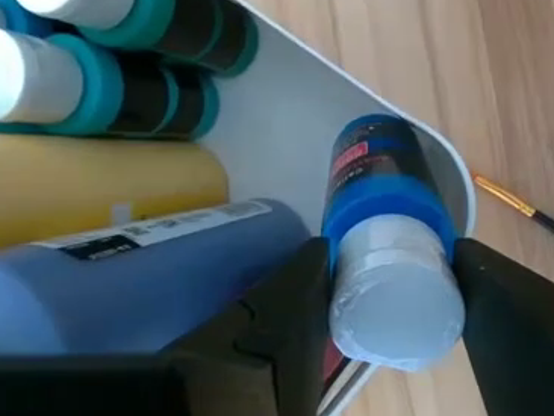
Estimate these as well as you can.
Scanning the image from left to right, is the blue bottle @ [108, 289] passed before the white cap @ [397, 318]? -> yes
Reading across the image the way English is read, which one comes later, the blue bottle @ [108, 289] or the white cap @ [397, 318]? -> the white cap
